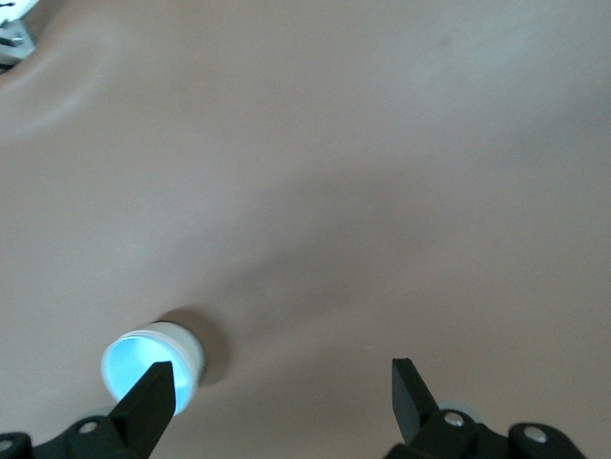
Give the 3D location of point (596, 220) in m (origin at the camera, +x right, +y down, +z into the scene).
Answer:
(0.286, -0.011, 0.363)

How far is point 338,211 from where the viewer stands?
16.49 inches

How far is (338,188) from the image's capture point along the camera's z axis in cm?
41.2

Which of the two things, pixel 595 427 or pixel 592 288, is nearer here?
pixel 592 288

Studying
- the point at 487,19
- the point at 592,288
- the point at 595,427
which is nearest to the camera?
the point at 487,19

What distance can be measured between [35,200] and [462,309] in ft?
1.820

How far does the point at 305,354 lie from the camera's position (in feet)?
1.559

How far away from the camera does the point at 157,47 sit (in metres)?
0.415

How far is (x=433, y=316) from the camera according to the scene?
1.393ft

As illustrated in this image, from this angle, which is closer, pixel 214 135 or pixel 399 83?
pixel 399 83

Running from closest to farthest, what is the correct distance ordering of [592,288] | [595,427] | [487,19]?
[487,19] < [592,288] < [595,427]

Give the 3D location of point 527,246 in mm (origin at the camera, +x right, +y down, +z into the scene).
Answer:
(229, 16, 383)

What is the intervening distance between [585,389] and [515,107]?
12.57 inches

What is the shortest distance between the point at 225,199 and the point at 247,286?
4.44 inches

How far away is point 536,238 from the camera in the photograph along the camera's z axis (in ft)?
1.245

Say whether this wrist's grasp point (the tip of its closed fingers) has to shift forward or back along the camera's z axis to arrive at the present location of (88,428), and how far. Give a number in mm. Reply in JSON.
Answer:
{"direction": "back", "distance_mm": 62}

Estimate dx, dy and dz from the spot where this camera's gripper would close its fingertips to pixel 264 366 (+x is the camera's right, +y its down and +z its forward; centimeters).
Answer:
(-4.7, 12.1, 32.9)

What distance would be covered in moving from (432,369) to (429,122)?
285mm

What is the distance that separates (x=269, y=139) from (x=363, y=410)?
1.182 ft

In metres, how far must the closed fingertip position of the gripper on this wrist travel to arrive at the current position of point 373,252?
0.274

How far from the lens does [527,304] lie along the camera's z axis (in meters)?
0.398

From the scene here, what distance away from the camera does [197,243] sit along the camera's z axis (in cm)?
46.7

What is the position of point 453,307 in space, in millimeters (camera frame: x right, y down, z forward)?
(165, 86, 417)

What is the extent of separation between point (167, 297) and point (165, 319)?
0.033m

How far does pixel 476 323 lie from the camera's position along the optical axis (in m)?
0.416

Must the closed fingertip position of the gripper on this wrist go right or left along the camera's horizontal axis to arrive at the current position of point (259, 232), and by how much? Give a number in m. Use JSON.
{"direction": "left", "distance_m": 0.048}

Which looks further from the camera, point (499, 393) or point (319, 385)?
point (319, 385)
